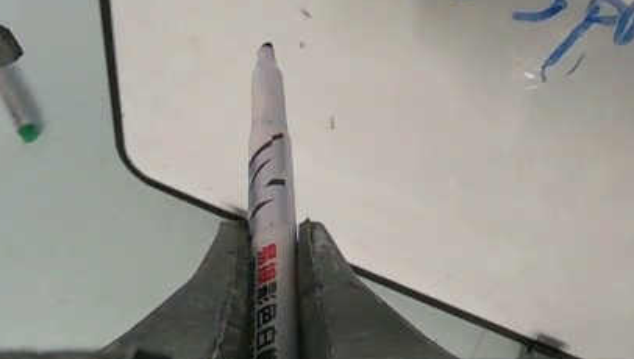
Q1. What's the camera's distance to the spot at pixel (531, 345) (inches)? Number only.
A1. 12.3

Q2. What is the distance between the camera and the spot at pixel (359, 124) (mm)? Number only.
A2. 264

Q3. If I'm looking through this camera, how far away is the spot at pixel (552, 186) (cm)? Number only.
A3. 24.8

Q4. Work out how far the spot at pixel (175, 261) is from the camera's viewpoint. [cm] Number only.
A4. 36.0

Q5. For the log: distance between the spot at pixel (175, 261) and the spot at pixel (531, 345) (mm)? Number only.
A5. 183

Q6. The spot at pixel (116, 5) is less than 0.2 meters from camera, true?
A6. nope

